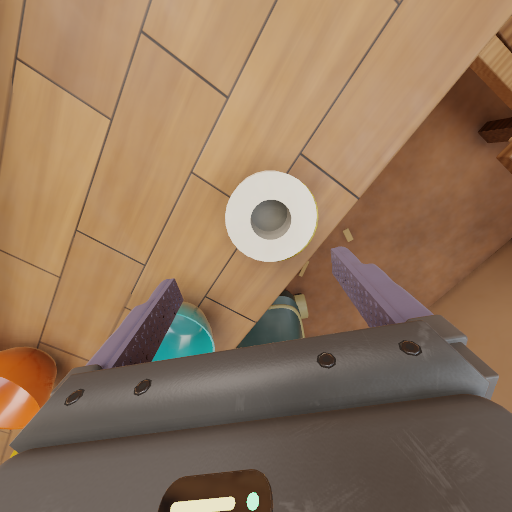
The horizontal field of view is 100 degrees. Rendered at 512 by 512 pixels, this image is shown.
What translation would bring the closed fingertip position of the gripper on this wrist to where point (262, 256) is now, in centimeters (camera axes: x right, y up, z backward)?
(0.8, 1.4, -4.7)

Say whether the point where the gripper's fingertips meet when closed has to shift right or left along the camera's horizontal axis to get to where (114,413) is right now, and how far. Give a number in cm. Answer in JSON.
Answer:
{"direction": "left", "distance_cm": 3.3}

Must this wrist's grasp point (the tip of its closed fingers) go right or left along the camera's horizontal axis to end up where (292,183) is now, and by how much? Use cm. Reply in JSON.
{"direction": "right", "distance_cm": 3.2}

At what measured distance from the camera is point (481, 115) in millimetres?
893

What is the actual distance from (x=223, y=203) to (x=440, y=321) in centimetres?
22.2

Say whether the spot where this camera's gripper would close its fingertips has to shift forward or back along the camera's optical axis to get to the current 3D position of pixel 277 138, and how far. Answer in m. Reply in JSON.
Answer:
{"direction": "forward", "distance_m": 0.071}

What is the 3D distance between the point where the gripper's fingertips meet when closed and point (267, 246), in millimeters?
50

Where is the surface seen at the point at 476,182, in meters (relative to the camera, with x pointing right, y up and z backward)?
(1.043, 0.348, -1.001)

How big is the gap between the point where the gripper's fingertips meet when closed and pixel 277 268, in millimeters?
136

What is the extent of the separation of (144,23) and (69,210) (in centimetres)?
20.7

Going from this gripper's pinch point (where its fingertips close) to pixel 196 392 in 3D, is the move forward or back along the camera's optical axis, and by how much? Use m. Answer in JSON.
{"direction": "back", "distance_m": 0.098}

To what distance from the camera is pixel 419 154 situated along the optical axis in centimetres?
95.3

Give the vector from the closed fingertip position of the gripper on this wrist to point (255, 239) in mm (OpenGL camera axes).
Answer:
(2, 29, -40)

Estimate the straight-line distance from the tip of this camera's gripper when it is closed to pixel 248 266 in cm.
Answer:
13.2

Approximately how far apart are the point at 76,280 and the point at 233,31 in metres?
0.342

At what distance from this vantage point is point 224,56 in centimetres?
19.6

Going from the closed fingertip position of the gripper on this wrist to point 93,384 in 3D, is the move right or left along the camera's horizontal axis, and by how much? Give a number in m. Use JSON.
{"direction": "left", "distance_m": 0.046}

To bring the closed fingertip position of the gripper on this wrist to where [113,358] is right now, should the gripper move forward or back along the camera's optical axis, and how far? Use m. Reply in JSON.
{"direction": "back", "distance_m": 0.062}

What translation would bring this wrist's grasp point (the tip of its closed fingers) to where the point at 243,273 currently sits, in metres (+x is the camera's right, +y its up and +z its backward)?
(-0.015, -0.010, -0.136)

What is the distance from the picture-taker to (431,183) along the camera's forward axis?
3.289 ft
